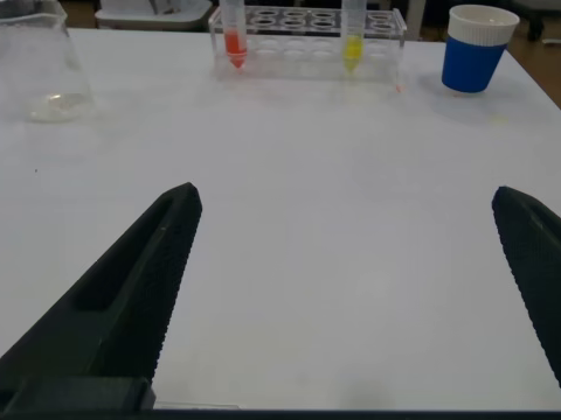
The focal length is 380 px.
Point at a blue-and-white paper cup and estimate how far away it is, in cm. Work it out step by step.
Location: (480, 23)
Edge pixels: (447, 45), (501, 52)
Apparent size = sqrt((501 - 447)^2 + (52 - 45)^2) = 54 px
Actual size: about 6.2 cm
Depth = focal length * actual size / apparent size = 380 * 6.2 / 54 = 43.6 cm
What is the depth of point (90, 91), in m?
0.444
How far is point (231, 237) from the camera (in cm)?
30.5
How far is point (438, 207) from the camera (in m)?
0.337
